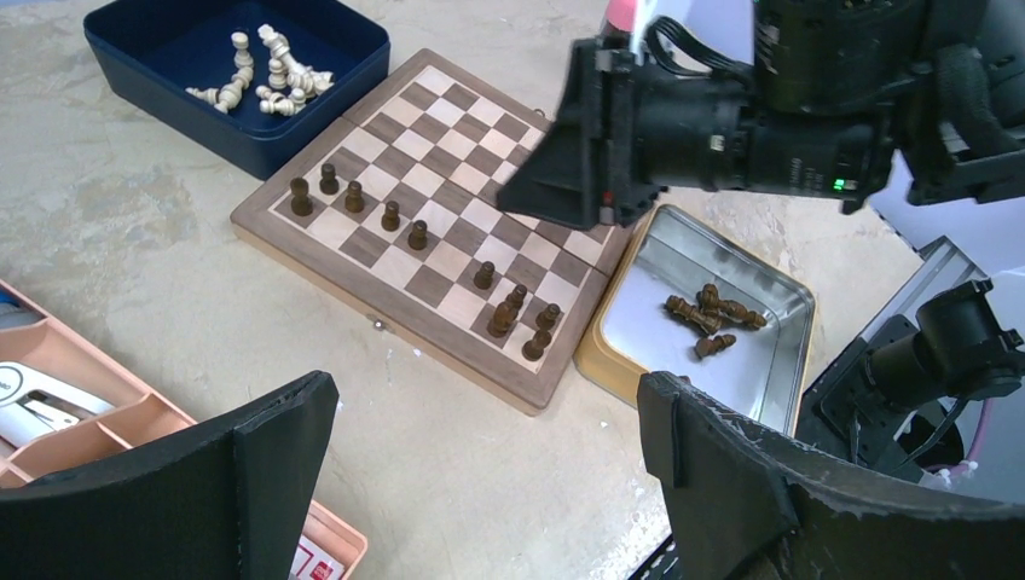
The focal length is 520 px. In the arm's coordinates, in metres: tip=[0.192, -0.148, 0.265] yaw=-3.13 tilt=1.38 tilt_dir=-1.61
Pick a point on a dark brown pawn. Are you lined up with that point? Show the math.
Dark brown pawn: pixel (300, 187)
Spot straight below the gripper: (408, 513)
Error right in the image ≈ -0.111 m
Error up in the image ≈ 0.217 m
Image right, in the arm's axes = (cos(yaw), sin(yaw)) = (cos(-3.13), sin(-3.13)) = (-1.000, -0.012)
Image up, in the arm's axes = (-sin(yaw), cos(yaw)) = (0.012, -1.000)
Move = error right * image right + error up * image up = -0.111 * (-1.000, -0.012) + 0.217 * (0.012, -1.000) = (0.114, -0.216) m
Target = tip + move = (0.192, -0.148) + (0.114, -0.216) = (0.306, -0.364) m
Length of the move = sqrt(0.114^2 + (-0.216)^2) = 0.244 m
Lined up (within 0.02 m)? 0.244 >= 0.02, so no
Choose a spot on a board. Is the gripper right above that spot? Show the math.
Board: pixel (435, 138)
Spot straight below the gripper: (408, 513)
Error right in the image ≈ -0.015 m (measured parallel to the ground, though from here the point appears right of the landing spot)
Error up in the image ≈ 0.328 m
Image right, in the arm's axes = (cos(yaw), sin(yaw)) = (cos(-3.13), sin(-3.13)) = (-1.000, -0.012)
Image up, in the arm's axes = (-sin(yaw), cos(yaw)) = (0.012, -1.000)
Move = error right * image right + error up * image up = -0.015 * (-1.000, -0.012) + 0.328 * (0.012, -1.000) = (0.019, -0.328) m
Target = tip + move = (0.192, -0.148) + (0.019, -0.328) = (0.211, -0.476) m
Length of the move = sqrt(0.019^2 + (-0.328)^2) = 0.329 m
Lined up (within 0.02 m)? 0.329 >= 0.02, so no
